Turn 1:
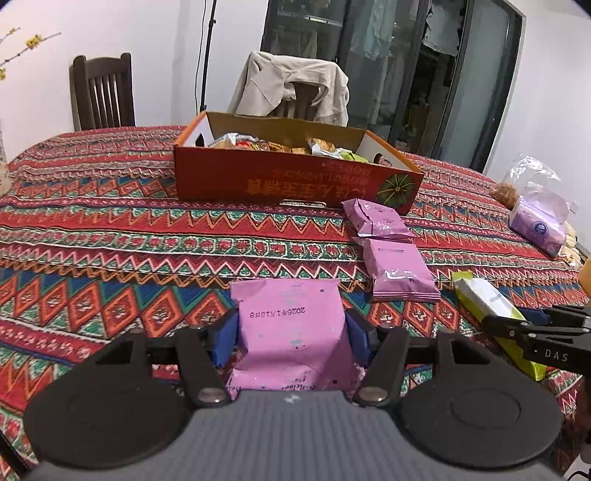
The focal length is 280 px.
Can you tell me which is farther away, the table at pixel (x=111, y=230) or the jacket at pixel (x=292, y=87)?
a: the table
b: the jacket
b
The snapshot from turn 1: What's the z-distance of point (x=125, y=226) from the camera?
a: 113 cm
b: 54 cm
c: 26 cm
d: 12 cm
c
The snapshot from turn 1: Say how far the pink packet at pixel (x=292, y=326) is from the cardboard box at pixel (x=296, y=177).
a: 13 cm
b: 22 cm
b
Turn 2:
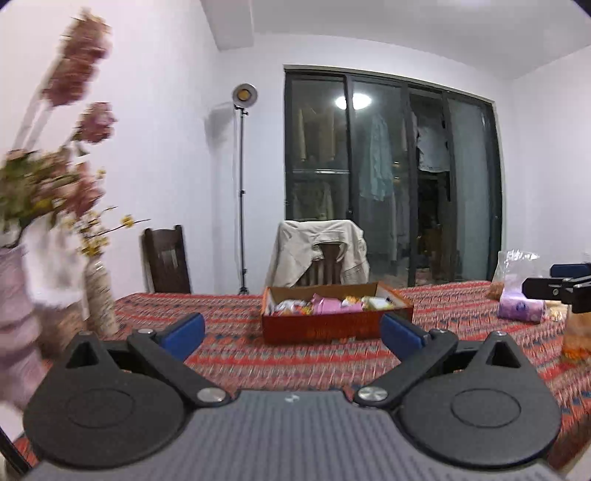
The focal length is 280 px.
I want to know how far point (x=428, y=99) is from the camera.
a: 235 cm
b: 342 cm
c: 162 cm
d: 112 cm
a
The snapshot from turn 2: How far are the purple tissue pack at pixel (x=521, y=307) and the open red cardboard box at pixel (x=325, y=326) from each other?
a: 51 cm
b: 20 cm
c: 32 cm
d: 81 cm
a
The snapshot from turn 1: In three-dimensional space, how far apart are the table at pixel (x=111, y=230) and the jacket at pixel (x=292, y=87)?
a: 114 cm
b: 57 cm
a
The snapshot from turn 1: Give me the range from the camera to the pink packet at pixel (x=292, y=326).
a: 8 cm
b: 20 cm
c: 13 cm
c
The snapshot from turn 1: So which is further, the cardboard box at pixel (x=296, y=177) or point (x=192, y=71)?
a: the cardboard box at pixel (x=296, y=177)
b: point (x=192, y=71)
b
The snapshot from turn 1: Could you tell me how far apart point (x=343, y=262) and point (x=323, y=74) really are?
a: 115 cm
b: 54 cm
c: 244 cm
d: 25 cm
a
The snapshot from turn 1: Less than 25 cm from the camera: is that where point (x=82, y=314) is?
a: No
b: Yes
b
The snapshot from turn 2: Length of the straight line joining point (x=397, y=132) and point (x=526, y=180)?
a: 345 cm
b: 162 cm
b
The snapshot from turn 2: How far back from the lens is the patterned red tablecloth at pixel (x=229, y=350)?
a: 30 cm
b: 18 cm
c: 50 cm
c
